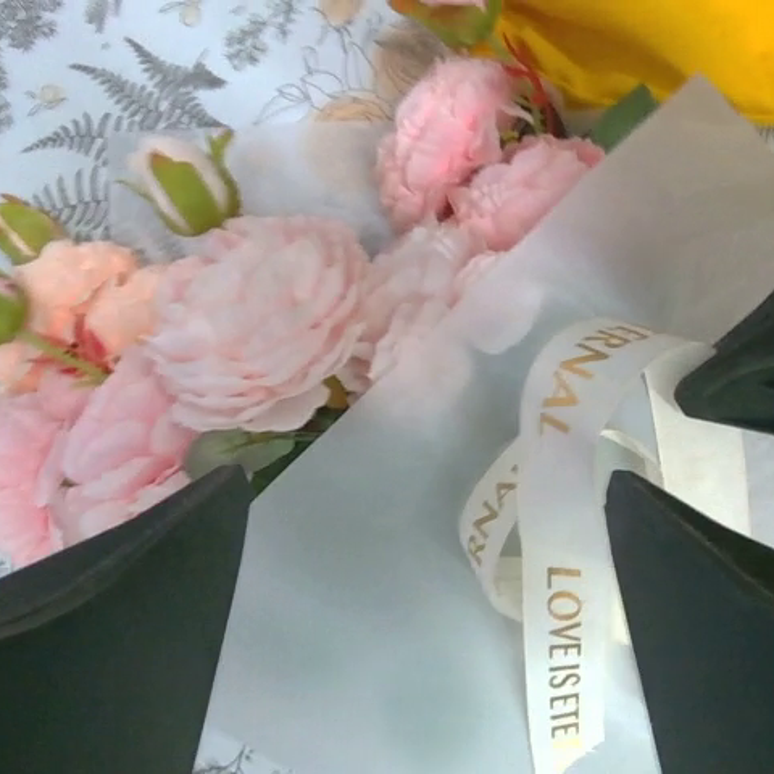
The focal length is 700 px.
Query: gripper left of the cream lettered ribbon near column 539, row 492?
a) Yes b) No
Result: a
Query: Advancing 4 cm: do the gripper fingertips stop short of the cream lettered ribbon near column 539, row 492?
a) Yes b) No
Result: b
